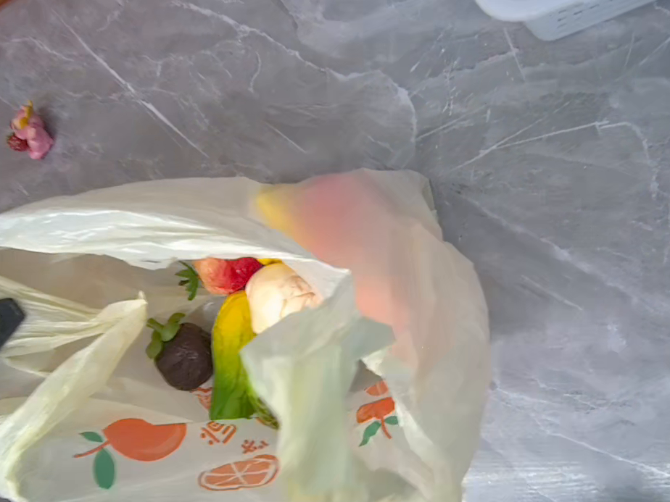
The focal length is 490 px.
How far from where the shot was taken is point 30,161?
715 millimetres

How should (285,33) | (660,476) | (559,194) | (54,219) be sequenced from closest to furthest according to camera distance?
1. (54,219)
2. (660,476)
3. (559,194)
4. (285,33)

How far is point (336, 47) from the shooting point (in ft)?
1.667

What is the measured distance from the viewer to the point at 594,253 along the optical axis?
36.4 cm

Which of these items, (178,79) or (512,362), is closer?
(512,362)

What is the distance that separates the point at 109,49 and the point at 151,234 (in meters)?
0.504

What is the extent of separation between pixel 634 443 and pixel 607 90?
0.832ft

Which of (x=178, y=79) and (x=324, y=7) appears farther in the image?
(x=178, y=79)

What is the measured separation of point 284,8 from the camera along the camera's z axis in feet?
1.796

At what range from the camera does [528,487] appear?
0.356m

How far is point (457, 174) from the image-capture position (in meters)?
0.426

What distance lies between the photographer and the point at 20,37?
0.767 metres

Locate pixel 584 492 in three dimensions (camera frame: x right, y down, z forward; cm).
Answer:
(18.7, 17.0, 33.8)

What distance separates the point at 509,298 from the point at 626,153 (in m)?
0.135

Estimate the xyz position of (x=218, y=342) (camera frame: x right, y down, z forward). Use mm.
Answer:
(-106, 81, 456)

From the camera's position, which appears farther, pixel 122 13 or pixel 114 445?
pixel 122 13

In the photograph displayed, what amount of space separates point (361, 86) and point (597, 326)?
29.6 cm

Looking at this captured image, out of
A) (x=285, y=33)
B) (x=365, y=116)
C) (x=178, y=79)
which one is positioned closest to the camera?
(x=365, y=116)

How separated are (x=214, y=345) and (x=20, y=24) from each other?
0.597m

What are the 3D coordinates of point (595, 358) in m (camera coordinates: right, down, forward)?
(0.198, 0.076, 0.350)

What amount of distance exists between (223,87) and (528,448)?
0.464 m

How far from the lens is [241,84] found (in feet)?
1.834

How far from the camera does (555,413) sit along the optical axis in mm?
357
